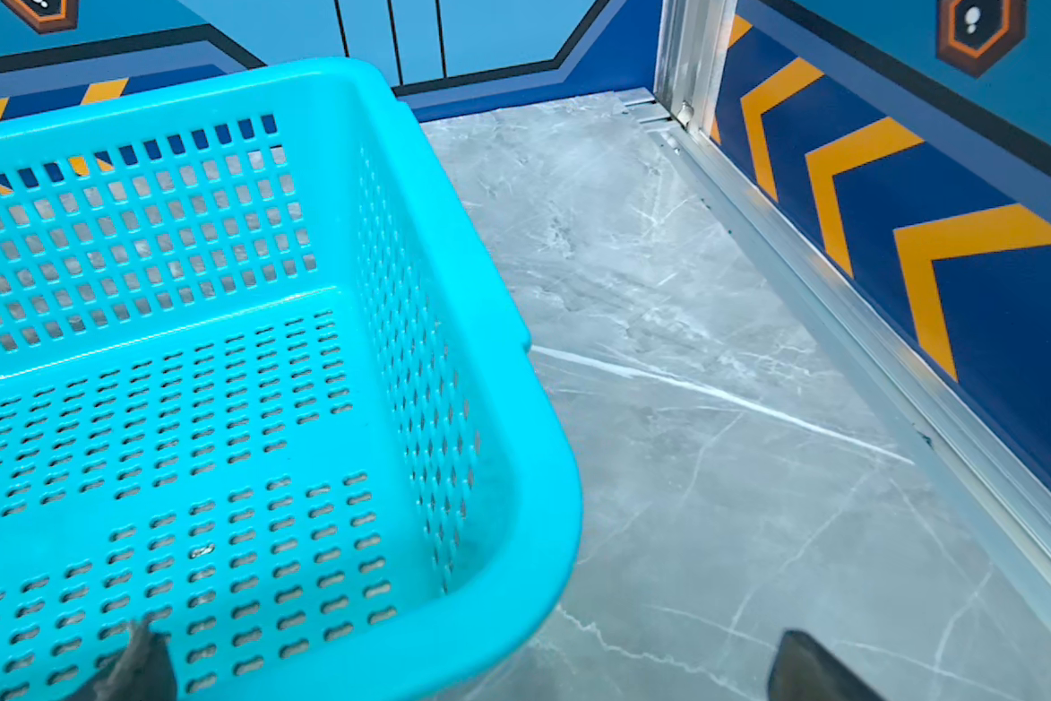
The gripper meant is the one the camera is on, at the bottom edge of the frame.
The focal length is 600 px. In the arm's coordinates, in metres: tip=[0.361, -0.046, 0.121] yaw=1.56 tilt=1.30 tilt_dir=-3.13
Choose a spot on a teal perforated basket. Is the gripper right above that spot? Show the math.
Teal perforated basket: at (64, 375)
Spot straight below the gripper: (480, 685)
Gap right in the picture: about -0.203 m
Gap up in the picture: about 0.158 m
Picture right, in the arm's axes = (cos(yaw), sin(yaw)) = (cos(1.56), sin(1.56)) = (0.011, 1.000)
Picture up, in the arm's axes = (-sin(yaw), cos(yaw)) = (-1.000, 0.011)
Move = gap right * picture right + gap up * picture up = -0.203 * (0.011, 1.000) + 0.158 * (-1.000, 0.011) = (-0.160, -0.201) m
Target = tip + move = (0.361, -0.046) + (-0.160, -0.201) = (0.201, -0.247) m
Distance to move = sqrt((-0.160)^2 + (-0.201)^2) = 0.257 m
Lined up (within 0.02 m)? 0.257 >= 0.02, so no
